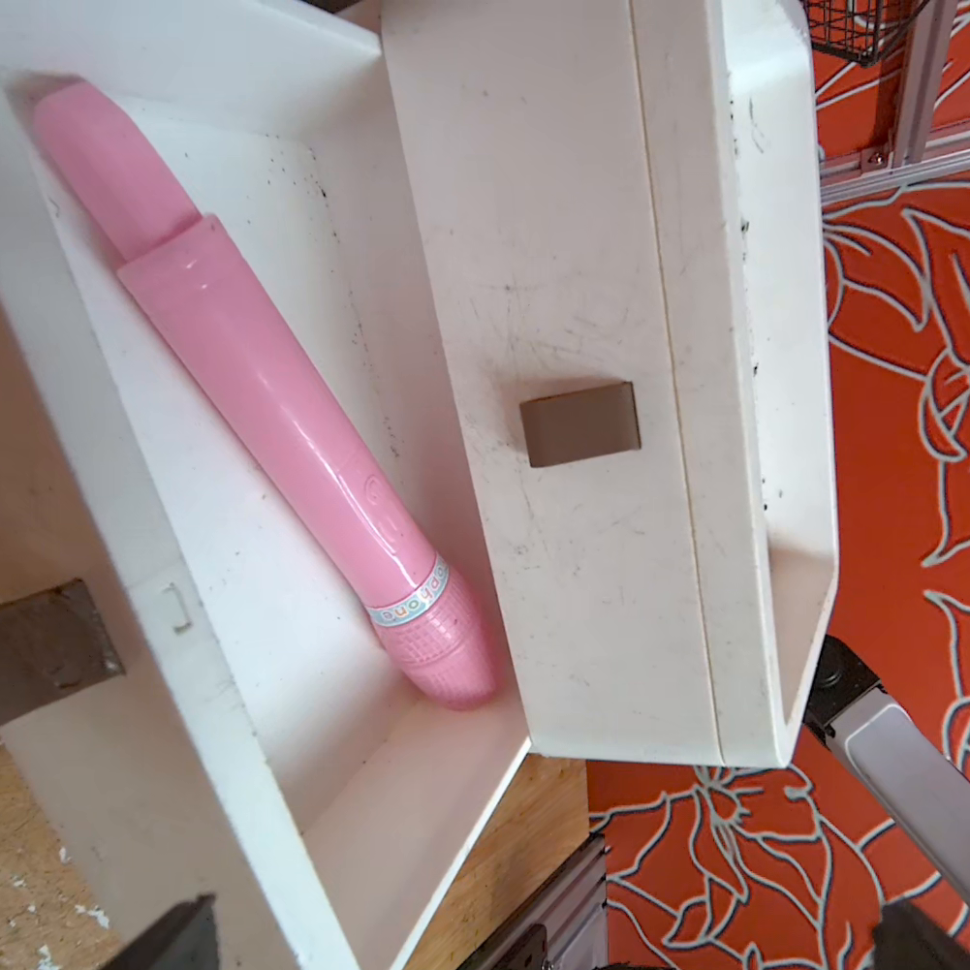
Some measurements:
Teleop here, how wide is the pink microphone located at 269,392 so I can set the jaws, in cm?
3.3 centimetres

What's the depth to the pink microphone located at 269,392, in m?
0.205 metres

